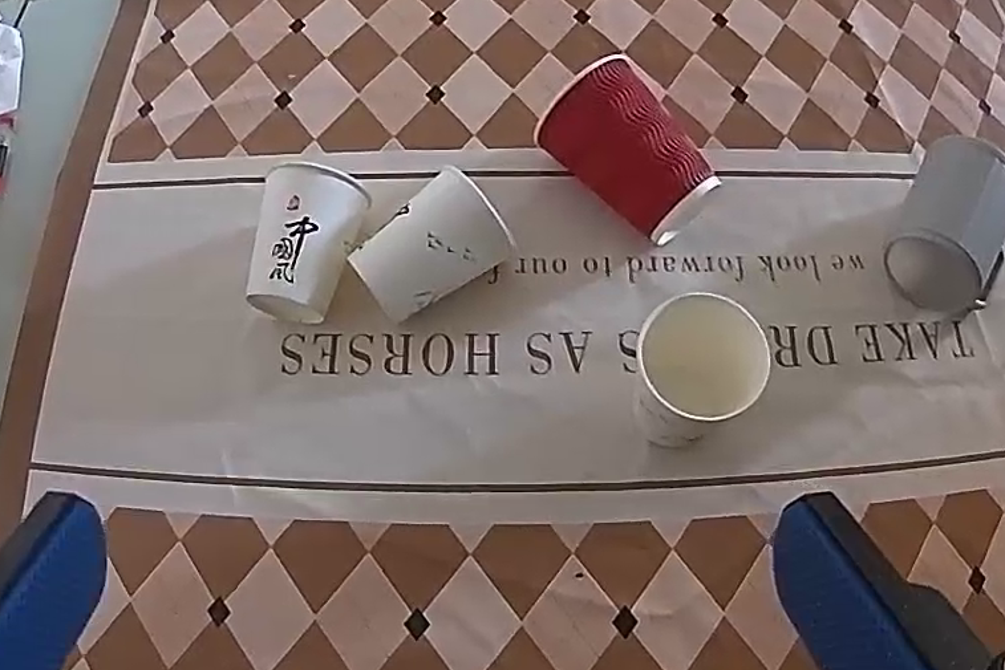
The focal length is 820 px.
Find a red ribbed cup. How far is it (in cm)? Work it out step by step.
Pixel: (627, 147)
Edge pixels: (566, 86), (695, 205)
Size in the image = √((695 − 566)² + (205 − 86)²) = 176 px
Actual size ≈ 11.7 cm
Depth = focal length × actual size ÷ size in the image = 820 × 11.7 ÷ 176 = 54.5 cm
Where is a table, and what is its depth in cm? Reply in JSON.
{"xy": [59, 105], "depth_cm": 68.2}
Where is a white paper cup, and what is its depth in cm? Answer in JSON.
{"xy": [700, 370], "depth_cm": 46.3}
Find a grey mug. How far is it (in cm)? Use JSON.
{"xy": [956, 224], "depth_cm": 46.9}
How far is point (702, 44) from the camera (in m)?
0.66
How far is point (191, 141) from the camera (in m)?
0.65
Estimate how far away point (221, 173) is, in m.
0.63
